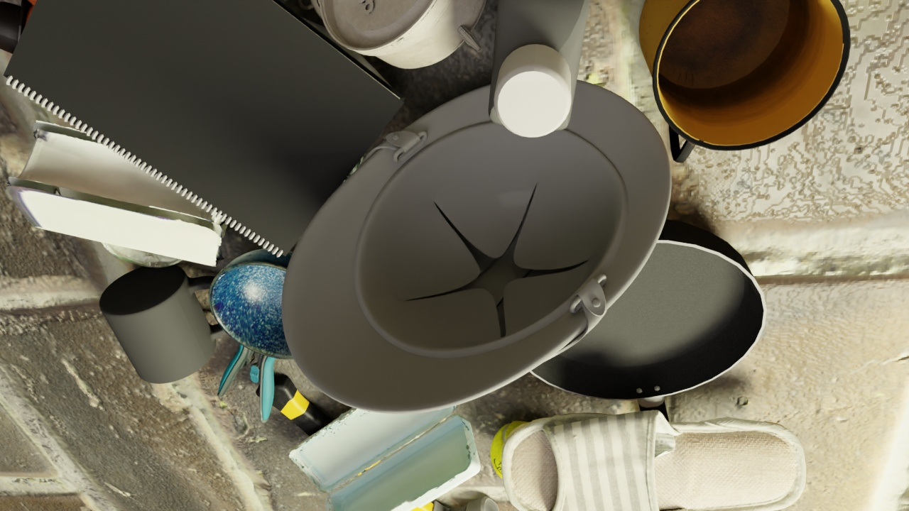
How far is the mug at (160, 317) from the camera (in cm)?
62.8
